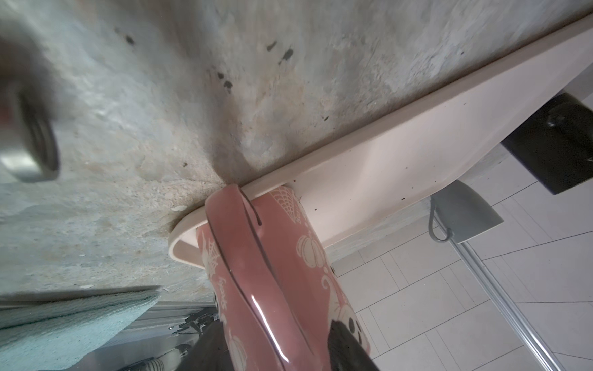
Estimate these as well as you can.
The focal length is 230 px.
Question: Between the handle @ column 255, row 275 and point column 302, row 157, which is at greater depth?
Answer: That's point column 302, row 157.

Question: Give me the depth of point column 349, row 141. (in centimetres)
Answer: Around 15 centimetres.

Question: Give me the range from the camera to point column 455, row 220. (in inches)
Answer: Roughly 18 inches.

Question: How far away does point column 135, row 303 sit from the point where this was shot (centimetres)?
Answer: Roughly 19 centimetres.

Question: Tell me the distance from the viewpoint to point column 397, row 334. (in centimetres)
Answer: Estimated at 74 centimetres.

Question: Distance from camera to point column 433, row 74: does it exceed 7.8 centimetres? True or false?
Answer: true

